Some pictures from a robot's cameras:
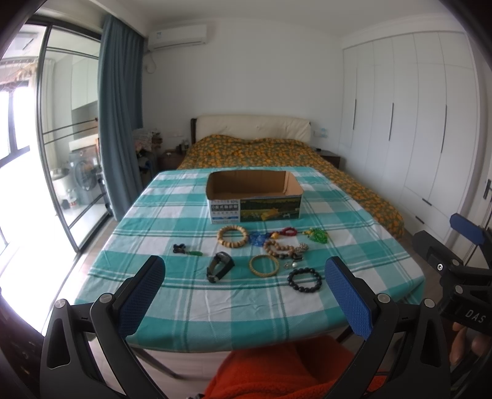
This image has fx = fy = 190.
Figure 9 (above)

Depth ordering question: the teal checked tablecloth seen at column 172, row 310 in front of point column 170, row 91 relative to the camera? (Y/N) Y
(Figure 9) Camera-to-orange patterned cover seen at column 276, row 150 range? 7.7 ft or so.
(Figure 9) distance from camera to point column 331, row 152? 9.4 ft or so.
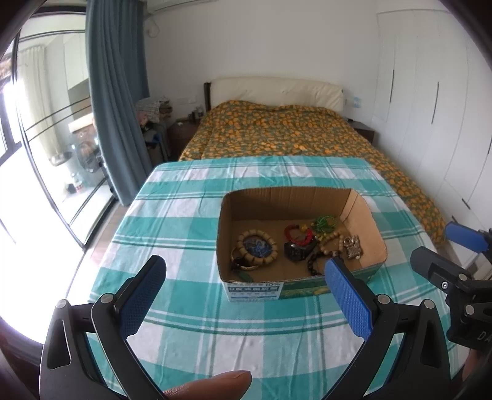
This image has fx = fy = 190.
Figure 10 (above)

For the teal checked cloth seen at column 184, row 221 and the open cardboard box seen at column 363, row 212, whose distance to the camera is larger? Looks like the teal checked cloth.
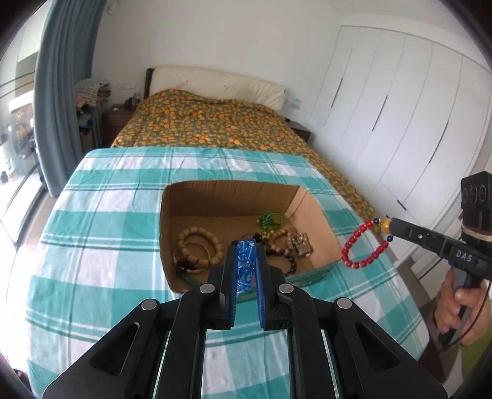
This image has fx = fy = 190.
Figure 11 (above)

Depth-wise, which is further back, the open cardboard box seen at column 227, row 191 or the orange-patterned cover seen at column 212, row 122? It would be the orange-patterned cover.
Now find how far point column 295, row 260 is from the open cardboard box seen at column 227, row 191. My estimate is 0.6 ft.
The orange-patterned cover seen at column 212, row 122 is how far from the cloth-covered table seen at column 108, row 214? Around 5.2 ft.
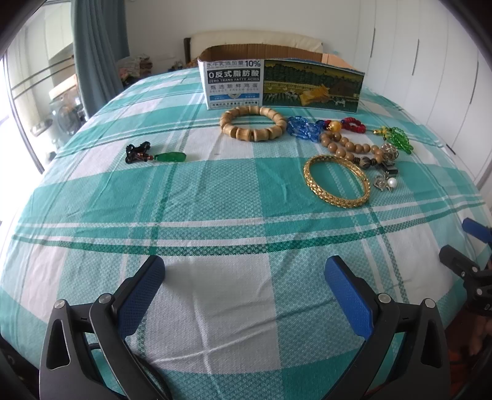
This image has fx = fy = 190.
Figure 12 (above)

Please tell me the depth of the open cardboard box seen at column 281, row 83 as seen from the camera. Estimated at 0.8 ft.
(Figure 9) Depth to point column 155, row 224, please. 1.8 ft, roughly.
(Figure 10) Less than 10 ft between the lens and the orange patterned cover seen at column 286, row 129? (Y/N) Y
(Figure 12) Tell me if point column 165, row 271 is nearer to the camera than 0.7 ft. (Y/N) Y
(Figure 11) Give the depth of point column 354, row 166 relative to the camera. Roughly 6.6 ft from the viewpoint.
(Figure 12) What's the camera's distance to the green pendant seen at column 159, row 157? Around 0.6 ft.
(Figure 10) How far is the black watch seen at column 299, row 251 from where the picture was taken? Depth: 1.1 ft.
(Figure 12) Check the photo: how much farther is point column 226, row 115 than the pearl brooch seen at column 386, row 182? It's 0.2 ft farther away.
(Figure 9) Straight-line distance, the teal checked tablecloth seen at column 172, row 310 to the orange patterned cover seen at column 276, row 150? Roughly 7.6 ft in a straight line.
